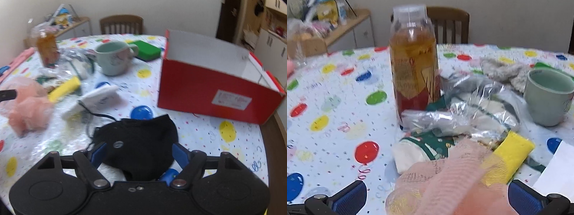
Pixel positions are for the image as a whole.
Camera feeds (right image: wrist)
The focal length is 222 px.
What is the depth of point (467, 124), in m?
0.288
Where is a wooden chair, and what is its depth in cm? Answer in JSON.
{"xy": [450, 13], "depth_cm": 106.4}
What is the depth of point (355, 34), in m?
0.933
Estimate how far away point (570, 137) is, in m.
0.312
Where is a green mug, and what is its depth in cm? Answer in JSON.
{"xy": [550, 98], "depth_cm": 29.4}
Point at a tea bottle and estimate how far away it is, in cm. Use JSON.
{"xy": [413, 62], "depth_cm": 26.8}
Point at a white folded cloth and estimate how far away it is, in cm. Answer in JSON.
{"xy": [570, 169], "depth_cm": 25.7}
